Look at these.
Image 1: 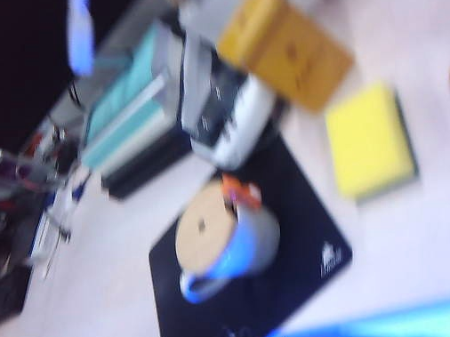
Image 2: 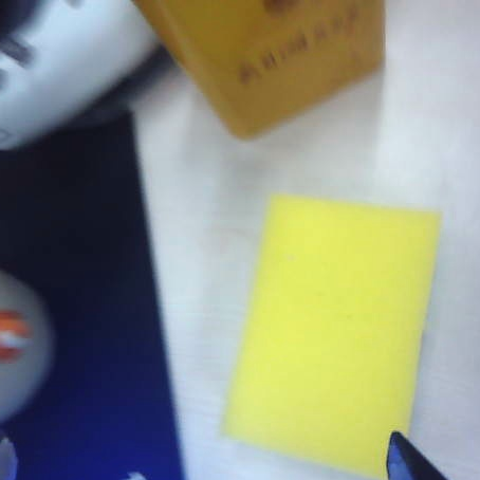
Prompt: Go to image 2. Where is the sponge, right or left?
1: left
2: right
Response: 2

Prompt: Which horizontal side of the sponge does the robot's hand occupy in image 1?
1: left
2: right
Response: 1

